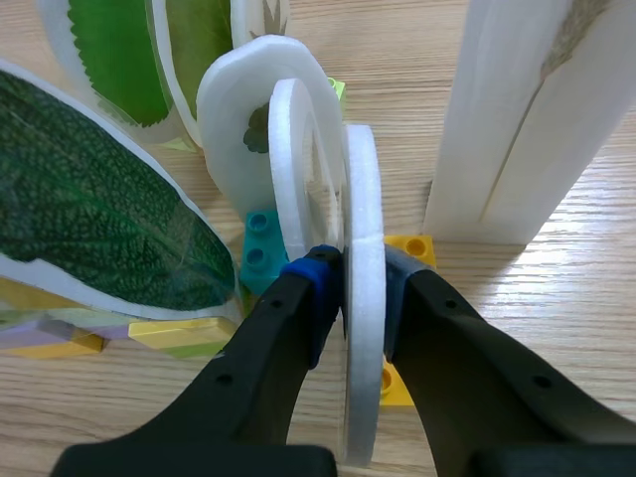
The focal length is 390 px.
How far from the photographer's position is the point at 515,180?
0.430 feet

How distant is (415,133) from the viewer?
20.8 cm

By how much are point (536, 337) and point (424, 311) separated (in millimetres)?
76

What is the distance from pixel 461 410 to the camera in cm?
9.4

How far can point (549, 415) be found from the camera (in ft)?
0.221

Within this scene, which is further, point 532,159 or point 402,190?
point 402,190

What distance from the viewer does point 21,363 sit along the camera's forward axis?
17.9cm

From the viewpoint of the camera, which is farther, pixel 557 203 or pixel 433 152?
pixel 433 152

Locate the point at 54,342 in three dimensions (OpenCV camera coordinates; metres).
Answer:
(-0.111, 0.039, 0.159)

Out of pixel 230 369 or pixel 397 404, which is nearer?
pixel 230 369

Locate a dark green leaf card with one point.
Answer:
[90, 220]

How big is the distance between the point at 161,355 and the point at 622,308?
193 millimetres

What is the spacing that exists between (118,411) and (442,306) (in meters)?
0.142

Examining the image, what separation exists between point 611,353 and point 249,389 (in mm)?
144

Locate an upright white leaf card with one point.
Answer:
(365,190)

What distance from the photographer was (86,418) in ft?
0.536

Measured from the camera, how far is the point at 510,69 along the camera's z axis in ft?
0.315

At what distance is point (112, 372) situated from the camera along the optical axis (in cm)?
17.1

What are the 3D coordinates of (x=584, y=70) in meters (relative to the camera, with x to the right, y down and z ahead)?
(0.063, -0.043, 0.093)
